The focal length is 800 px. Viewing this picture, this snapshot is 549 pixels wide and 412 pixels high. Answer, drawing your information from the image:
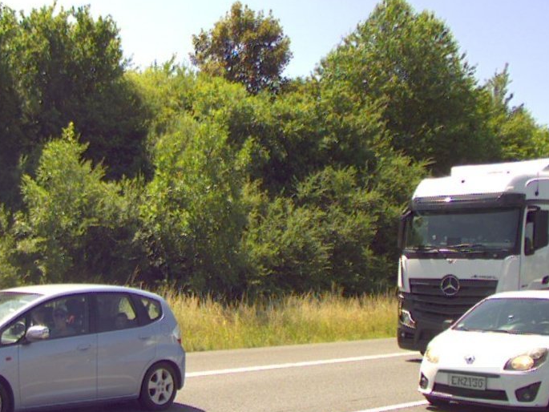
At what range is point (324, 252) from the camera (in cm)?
2899

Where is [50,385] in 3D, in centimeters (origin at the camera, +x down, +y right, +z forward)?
(183, -236, 810)

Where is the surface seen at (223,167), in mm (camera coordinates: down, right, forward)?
(-1387, -1965, 30294)

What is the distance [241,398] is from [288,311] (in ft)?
38.7

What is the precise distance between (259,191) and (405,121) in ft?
55.0

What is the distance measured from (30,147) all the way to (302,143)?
11466 millimetres

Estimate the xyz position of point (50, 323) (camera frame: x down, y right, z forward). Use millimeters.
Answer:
(1359, -2699, 9339)

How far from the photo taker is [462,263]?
1628cm

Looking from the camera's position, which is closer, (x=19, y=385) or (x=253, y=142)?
(x=19, y=385)

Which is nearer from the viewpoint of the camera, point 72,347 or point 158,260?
point 72,347

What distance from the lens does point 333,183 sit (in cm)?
3284

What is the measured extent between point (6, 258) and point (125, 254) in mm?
4951

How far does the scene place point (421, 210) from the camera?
1714cm

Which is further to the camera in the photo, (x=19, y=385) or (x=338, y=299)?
(x=338, y=299)

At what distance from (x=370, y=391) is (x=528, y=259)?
216 inches

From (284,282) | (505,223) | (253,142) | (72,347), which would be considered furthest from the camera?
(253,142)

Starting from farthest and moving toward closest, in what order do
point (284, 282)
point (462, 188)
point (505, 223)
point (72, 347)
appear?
1. point (284, 282)
2. point (505, 223)
3. point (462, 188)
4. point (72, 347)

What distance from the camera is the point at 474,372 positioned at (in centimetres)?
1011

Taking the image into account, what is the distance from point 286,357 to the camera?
16306 millimetres

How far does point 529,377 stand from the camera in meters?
9.77

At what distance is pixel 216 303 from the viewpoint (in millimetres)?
24183

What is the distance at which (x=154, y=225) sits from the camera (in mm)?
24249

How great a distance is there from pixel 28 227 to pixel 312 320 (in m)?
8.15
